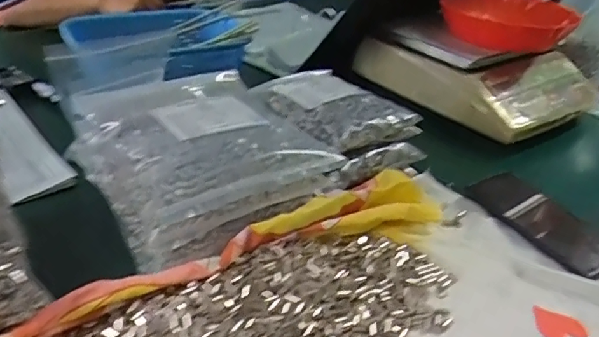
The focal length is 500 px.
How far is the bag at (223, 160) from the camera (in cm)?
51.4
